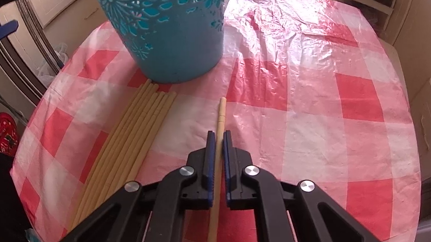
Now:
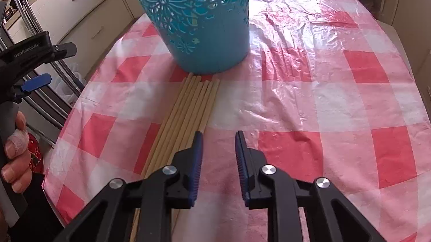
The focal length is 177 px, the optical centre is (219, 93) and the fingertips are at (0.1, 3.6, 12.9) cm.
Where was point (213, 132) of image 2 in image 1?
[155, 155]
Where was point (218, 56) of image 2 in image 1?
[177, 64]
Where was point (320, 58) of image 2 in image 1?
[304, 80]
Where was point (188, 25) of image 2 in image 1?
[138, 28]
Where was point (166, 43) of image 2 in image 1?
[124, 43]
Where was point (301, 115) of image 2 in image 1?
[262, 154]
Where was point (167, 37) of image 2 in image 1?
[123, 38]
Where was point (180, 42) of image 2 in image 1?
[133, 45]
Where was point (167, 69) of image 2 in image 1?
[129, 71]
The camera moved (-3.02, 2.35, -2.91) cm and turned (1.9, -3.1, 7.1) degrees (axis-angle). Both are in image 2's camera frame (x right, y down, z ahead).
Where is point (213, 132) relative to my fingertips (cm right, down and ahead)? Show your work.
Match in image 1: (155, 155)
Lens distortion: too large to triangulate
Depth by eye ~ 15.4 cm
Right of the camera = (x - centre x) * depth / focal length = (213 - 219) * 15.4 / 177 = -0.5 cm
Down from the camera = (y - centre y) * depth / focal length = (132 - 93) * 15.4 / 177 = 3.4 cm
Offset = (right, down, depth) - fingertips = (-0.5, 3.4, 15.4) - (0.1, 3.6, 12.9) = (-0.6, -0.2, 2.5) cm
Between the fingers? no
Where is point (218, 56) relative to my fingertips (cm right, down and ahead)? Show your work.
Match in image 1: (177, 64)
Lens distortion: small
With the camera's turn undone = (177, 64) rotated by (-1.9, 3.1, -7.1) degrees = (184, 75)
Shift in x = 184 - 218 = -34 px
Pixels from centre = 184 - 219 = -35 px
Depth = (focal length * move right - pixels from centre * move ahead) / shift = (177 * (-3.02) - (-35) * (-2.91)) / (-34) = (-534.54 - 101.85) / (-34) = -636.39 / (-34) = 18.7 cm
Right of the camera = (x - centre x) * depth / focal length = (218 - 219) * 18.7 / 177 = -0.1 cm
Down from the camera = (y - centre y) * depth / focal length = (56 - 93) * 18.7 / 177 = -3.9 cm
Offset = (right, down, depth) - fingertips = (-0.1, -3.9, 18.7) - (0.1, 3.6, 12.9) = (-0.2, -7.5, 5.8) cm
Between the fingers? no
